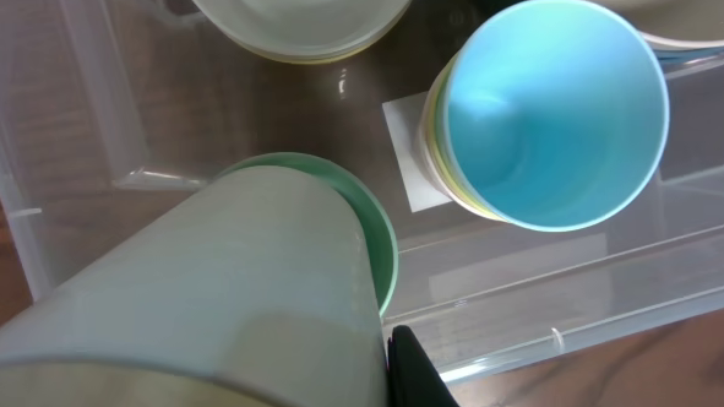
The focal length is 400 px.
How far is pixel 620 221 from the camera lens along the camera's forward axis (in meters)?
0.262

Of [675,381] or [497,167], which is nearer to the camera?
[497,167]

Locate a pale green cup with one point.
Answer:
(223, 291)

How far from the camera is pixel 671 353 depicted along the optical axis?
0.271 m

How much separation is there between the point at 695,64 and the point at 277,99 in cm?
27.5

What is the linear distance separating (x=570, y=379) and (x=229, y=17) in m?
0.306

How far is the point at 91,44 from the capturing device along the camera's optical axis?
0.249m

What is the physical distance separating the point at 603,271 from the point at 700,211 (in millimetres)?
78

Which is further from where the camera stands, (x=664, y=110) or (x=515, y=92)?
(x=515, y=92)

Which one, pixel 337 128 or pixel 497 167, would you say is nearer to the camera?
pixel 497 167

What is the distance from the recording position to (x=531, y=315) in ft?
0.867

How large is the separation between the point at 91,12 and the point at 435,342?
0.303 m

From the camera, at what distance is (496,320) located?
26.4 centimetres

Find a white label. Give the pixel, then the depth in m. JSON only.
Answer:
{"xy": [407, 156], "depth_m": 0.254}

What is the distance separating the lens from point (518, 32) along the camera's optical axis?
149mm

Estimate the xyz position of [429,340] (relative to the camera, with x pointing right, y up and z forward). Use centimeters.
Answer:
(4.5, -9.1, 26.4)

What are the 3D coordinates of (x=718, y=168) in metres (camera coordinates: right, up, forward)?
(0.242, 0.024, 0.261)

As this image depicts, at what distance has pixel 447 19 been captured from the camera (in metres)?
0.249

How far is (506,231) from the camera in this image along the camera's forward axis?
0.259 m
